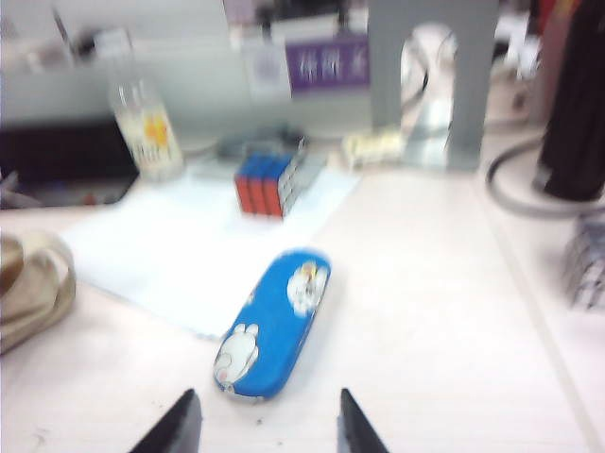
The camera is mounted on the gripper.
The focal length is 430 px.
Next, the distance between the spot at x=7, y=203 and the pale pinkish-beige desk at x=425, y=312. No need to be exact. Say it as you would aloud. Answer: Twenty-four inches
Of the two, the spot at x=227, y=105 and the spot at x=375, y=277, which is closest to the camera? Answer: The spot at x=375, y=277
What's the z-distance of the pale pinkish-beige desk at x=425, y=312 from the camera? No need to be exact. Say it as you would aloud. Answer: Fifteen inches
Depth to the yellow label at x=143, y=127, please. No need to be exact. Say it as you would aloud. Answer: Twenty-two inches
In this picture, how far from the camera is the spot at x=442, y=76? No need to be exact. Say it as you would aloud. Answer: Thirty-two inches
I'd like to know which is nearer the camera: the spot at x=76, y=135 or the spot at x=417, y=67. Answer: The spot at x=76, y=135
